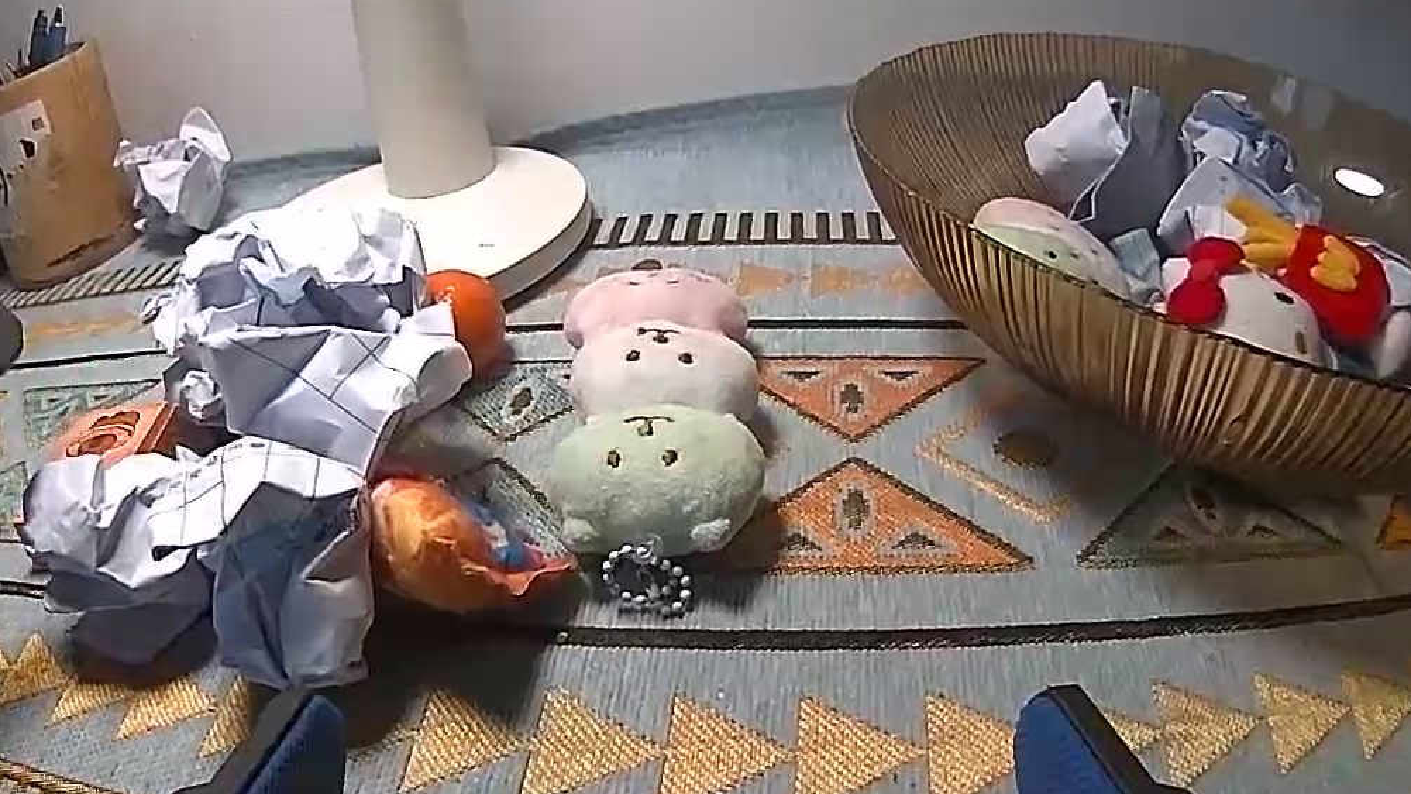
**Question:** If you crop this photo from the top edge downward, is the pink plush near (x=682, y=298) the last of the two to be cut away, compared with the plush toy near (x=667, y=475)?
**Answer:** no

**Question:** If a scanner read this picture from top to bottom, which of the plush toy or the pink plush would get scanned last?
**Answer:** the plush toy

